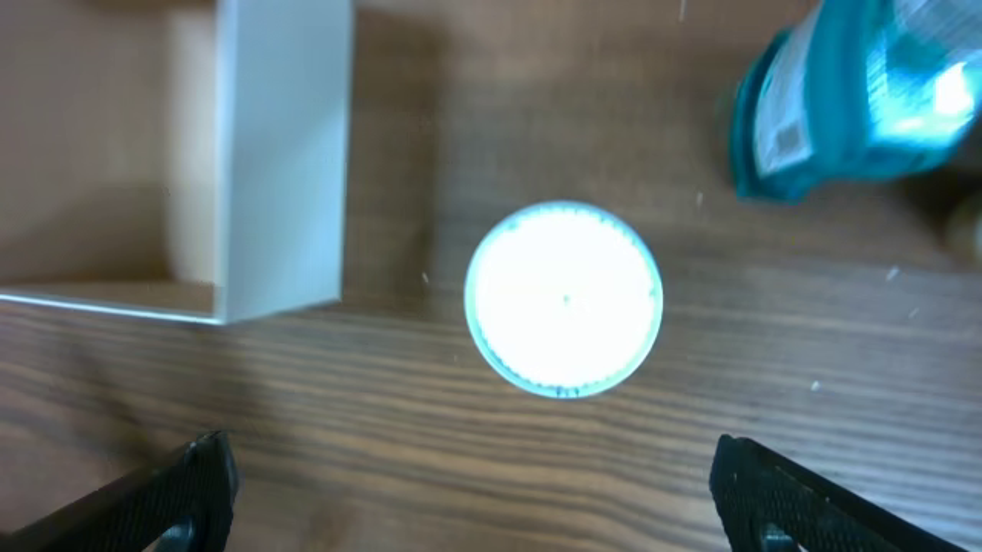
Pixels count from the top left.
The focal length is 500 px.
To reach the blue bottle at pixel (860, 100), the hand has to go right.
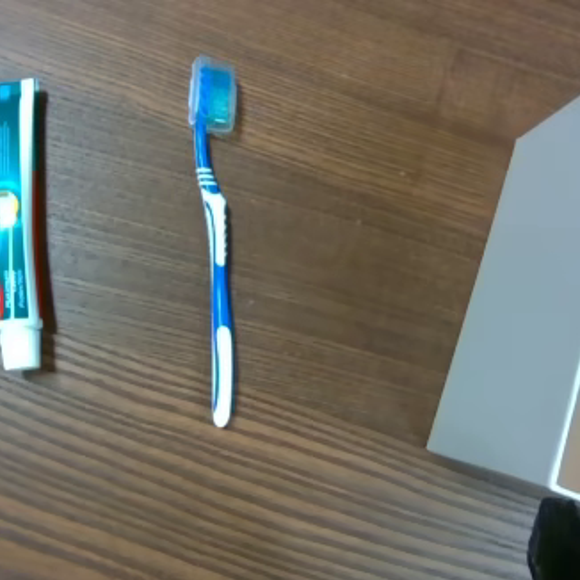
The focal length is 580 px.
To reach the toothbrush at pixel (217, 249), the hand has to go left.
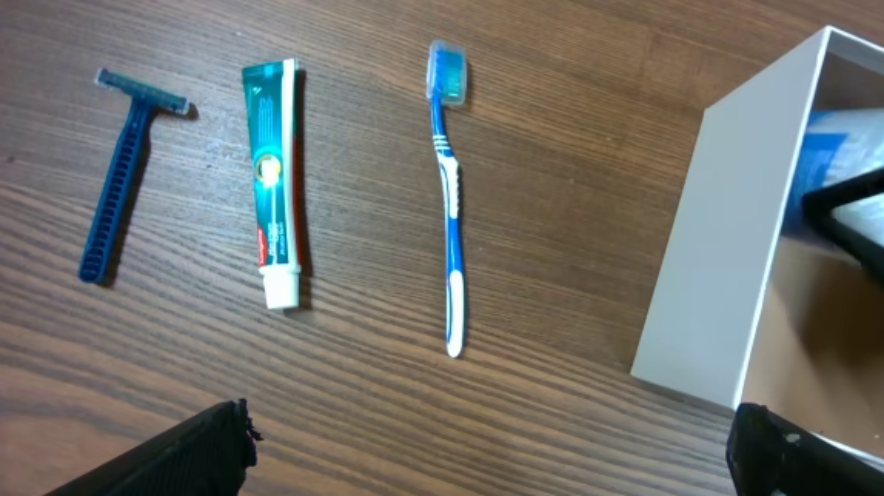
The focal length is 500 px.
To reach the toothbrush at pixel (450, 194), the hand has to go left.
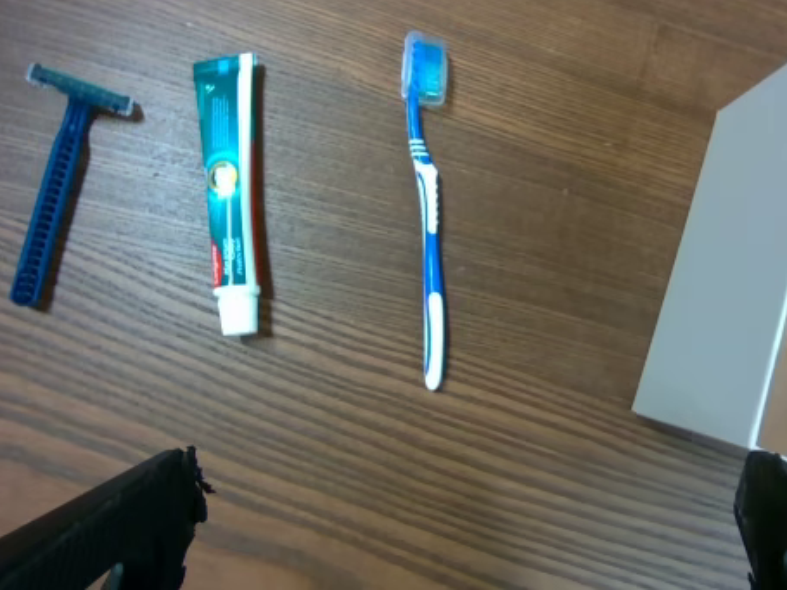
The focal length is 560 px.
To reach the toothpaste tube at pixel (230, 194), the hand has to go left.
